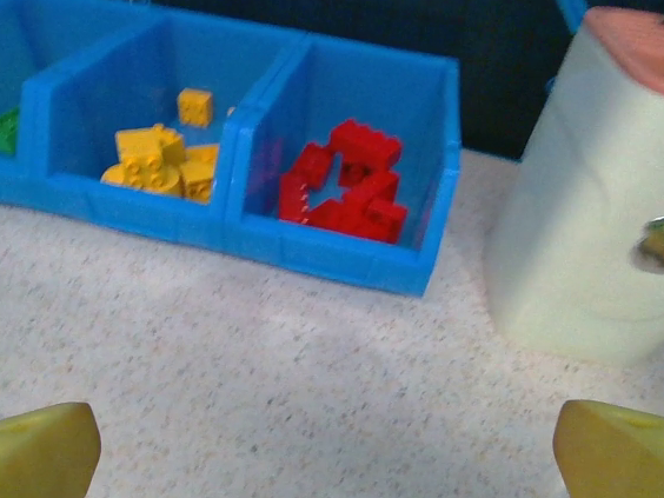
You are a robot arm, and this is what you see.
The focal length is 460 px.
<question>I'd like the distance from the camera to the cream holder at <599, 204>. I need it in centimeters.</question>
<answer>It's 25.7 centimetres away.</answer>
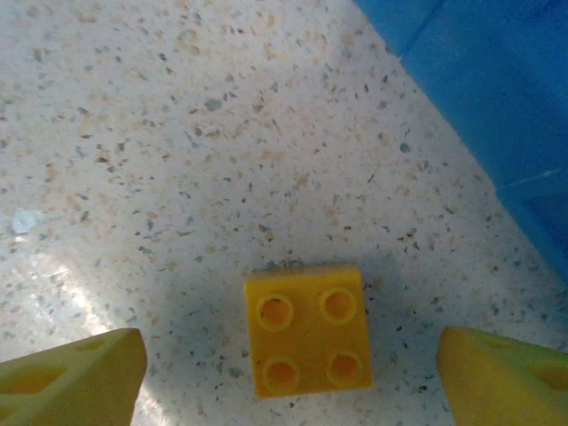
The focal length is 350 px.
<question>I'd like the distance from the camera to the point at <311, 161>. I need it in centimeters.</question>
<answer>It's 11.1 centimetres away.</answer>
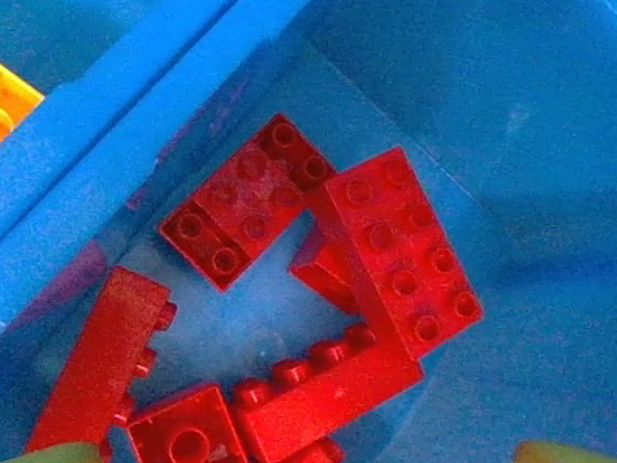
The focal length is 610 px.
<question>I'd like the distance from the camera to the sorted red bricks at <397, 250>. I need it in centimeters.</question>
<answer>It's 19.5 centimetres away.</answer>
